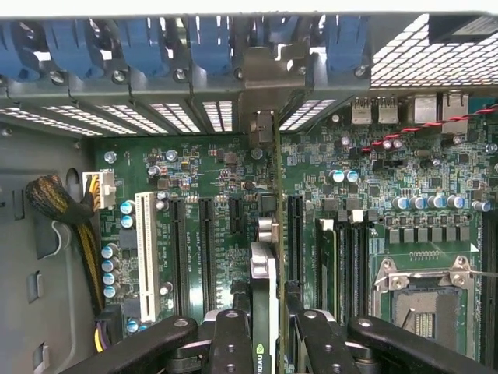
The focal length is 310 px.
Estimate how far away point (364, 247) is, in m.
0.218
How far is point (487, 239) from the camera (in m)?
0.220
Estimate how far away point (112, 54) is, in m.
0.098
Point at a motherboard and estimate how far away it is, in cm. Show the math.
Position in the image: (383, 222)
Edge pixels: (100, 221), (481, 237)
Apparent size = √((481 - 100)² + (237 - 221)²) = 381 px
Real size ≈ 27.5 cm
Depth = focal length × real size / apparent size = 310 × 27.5 / 381 = 22.4 cm
